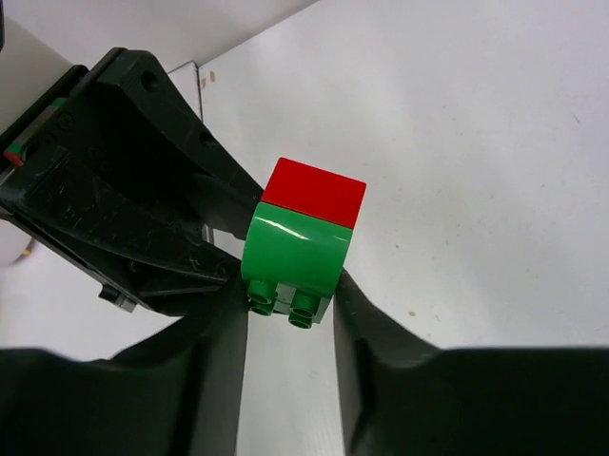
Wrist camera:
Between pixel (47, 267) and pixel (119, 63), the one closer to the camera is pixel (119, 63).
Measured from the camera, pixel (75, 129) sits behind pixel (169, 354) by 65mm.
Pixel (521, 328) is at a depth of 313mm.
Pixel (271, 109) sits 544mm from the camera.
